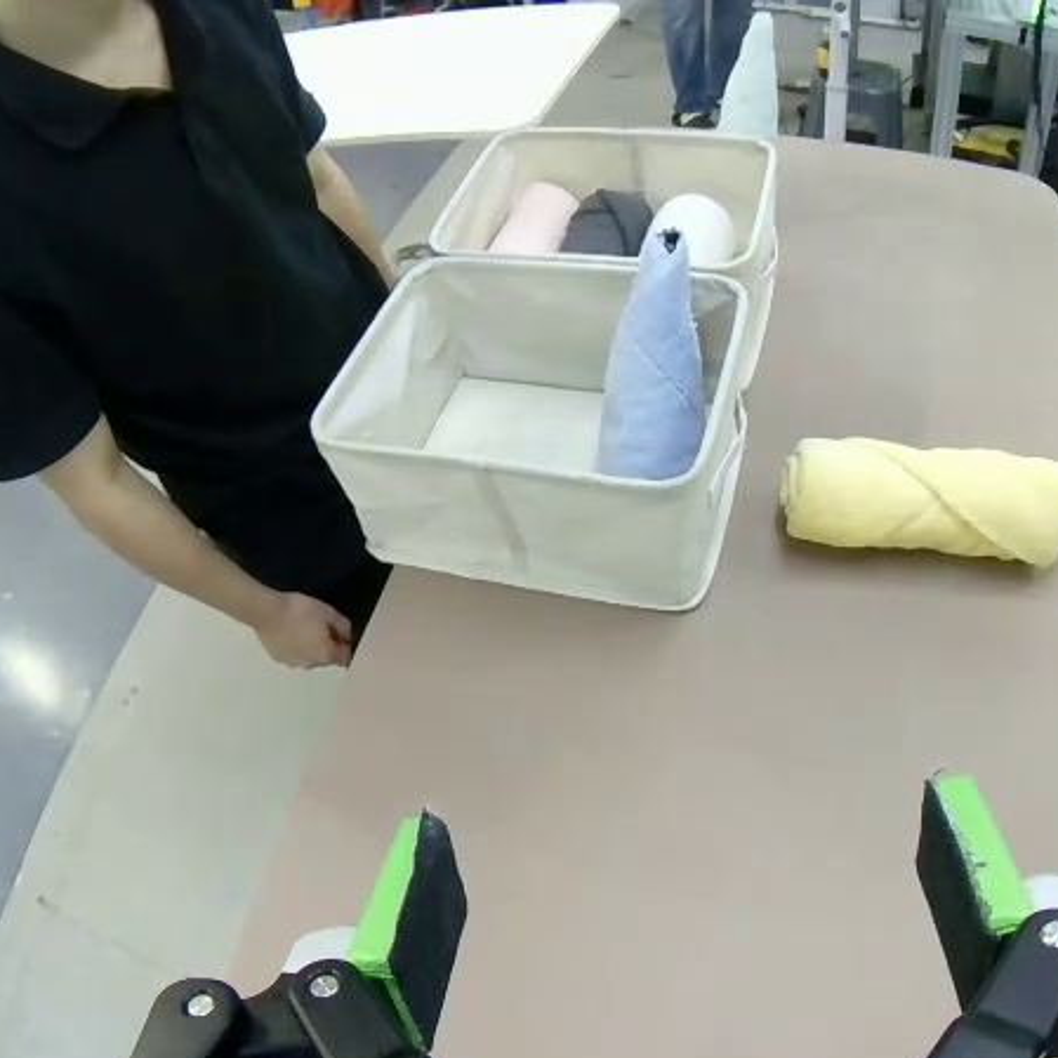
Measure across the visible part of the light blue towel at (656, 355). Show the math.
Physical span ≈ 6.4 cm
Opposite edges: (611, 350), (700, 360)
Apparent span = √((700 − 611)² + (360 − 350)²) = 90 px
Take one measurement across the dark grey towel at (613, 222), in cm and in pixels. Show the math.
Physical span ≈ 7.7 cm
Opposite edges: (572, 220), (650, 224)
Apparent span = √((650 − 572)² + (224 − 220)²) = 78 px
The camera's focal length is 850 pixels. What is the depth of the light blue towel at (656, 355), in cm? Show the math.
Depth = focal length × physical span ÷ apparent span = 850 × 6.4 ÷ 90 = 60.4 cm
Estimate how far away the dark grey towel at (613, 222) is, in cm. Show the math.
Depth = focal length × physical span ÷ apparent span = 850 × 7.7 ÷ 78 = 83.9 cm
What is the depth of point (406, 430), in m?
0.698
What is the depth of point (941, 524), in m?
0.587
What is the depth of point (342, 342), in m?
0.771
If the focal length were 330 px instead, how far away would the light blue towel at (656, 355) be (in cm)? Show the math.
Depth = focal length × physical span ÷ apparent span = 330 × 6.4 ÷ 90 = 23.5 cm
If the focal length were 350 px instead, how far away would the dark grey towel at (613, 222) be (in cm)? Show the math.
Depth = focal length × physical span ÷ apparent span = 350 × 7.7 ÷ 78 = 34.6 cm
